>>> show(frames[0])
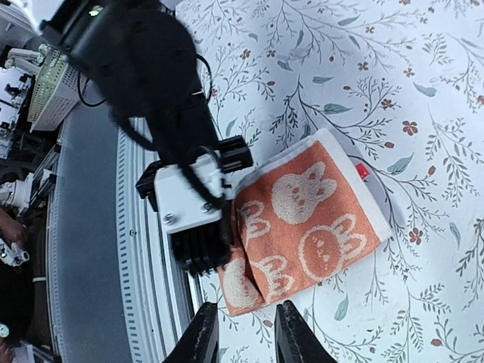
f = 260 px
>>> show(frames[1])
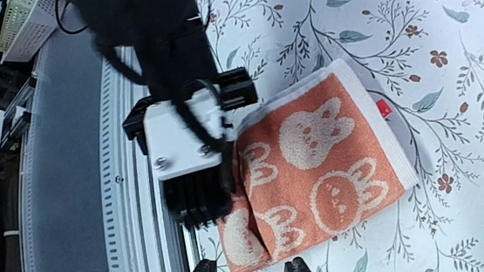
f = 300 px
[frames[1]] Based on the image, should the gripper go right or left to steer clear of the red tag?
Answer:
left
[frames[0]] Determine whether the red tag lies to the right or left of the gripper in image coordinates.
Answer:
right
